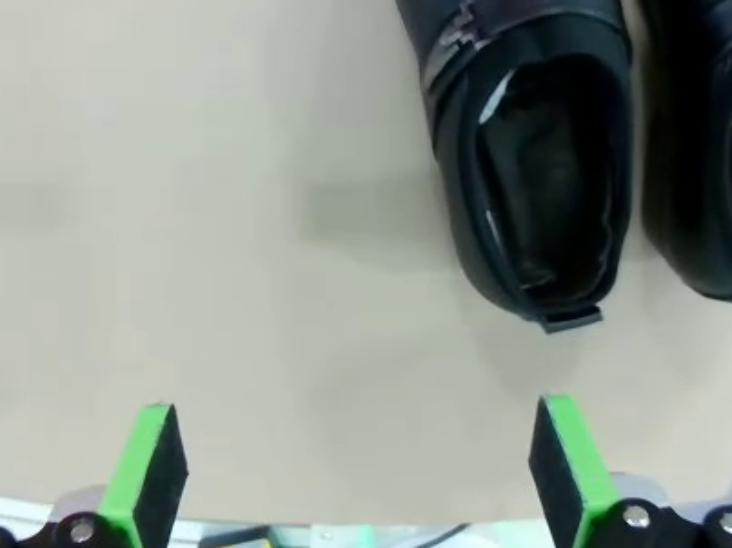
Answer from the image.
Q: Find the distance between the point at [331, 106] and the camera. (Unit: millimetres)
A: It's 311 mm away.
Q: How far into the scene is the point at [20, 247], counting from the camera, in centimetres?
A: The camera is 33.2 cm from the point at [20, 247].
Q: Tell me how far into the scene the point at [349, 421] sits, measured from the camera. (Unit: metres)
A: Maybe 0.376 m.
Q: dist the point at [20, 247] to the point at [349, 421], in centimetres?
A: Approximately 21.1 cm.
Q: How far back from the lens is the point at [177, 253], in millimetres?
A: Roughly 335 mm.
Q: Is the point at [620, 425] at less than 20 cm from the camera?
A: nope
